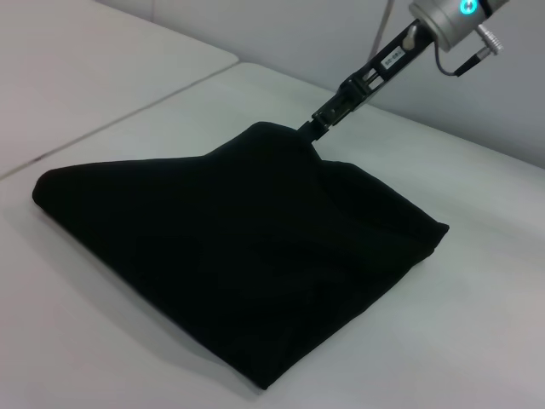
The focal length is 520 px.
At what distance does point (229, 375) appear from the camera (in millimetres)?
331

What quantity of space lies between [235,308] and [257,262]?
58 millimetres

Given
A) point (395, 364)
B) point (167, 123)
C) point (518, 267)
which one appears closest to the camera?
point (395, 364)

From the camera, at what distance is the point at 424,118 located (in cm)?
82.1

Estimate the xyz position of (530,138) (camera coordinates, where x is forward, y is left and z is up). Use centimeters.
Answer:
(78.0, -39.2, 10.4)

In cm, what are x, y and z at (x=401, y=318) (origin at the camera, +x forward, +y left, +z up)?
(41.7, -10.8, -8.8)

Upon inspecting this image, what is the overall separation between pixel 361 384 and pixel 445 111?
571 millimetres

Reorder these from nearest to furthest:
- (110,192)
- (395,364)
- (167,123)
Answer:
(395,364), (110,192), (167,123)

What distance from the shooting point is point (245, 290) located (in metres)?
0.398

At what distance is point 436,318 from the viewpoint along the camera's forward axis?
42.7 cm

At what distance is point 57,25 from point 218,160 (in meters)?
0.436

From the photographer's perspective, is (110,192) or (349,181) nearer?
(110,192)

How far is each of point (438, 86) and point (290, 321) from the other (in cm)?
55.0

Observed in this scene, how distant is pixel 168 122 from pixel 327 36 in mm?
343

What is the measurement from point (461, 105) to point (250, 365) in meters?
0.605

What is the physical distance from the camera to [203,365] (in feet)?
1.090

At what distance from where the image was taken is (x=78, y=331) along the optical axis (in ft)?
1.091

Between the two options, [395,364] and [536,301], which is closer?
[395,364]

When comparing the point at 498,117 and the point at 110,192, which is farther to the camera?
the point at 498,117

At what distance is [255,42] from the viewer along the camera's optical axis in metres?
0.870

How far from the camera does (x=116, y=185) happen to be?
0.462 m

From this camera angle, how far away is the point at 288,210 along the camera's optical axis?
1.586ft

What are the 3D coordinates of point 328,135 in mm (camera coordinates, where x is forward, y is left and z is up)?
(695, -83, 98)
